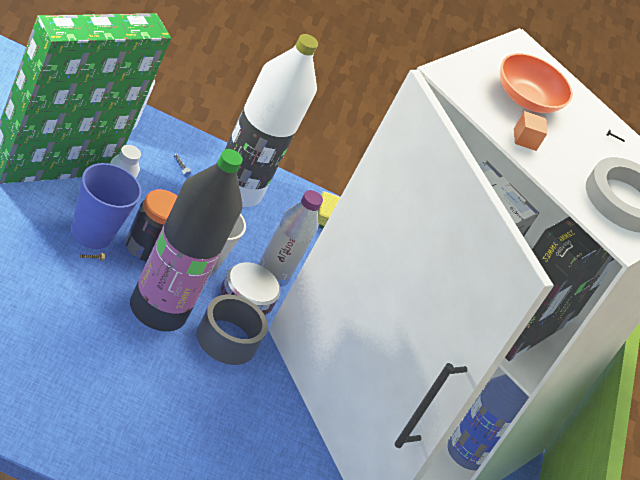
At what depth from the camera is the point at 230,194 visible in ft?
8.064

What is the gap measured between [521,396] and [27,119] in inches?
31.69

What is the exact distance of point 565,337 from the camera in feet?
8.261

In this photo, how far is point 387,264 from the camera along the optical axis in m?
2.423

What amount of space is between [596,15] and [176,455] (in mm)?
3042

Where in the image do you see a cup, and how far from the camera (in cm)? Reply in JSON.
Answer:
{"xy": [103, 204], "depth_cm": 259.5}

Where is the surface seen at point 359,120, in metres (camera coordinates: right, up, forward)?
(0.096, 0.289, 4.415)

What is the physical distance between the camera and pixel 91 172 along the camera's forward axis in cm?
264.5

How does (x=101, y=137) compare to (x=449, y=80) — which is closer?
(x=449, y=80)

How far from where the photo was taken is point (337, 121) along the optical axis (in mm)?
4378

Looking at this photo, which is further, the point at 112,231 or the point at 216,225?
the point at 112,231

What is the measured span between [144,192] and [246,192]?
160mm

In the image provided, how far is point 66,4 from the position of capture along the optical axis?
429.3 centimetres

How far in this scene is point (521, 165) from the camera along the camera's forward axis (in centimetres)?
230.4

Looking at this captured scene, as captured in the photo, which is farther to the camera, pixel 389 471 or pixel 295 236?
pixel 295 236

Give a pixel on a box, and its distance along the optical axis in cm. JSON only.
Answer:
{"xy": [78, 93], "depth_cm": 261.8}

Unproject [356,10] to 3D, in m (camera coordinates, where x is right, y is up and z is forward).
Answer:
(0.095, 0.596, 4.739)

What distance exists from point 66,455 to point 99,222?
38.8cm

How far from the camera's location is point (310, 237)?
2.705 metres
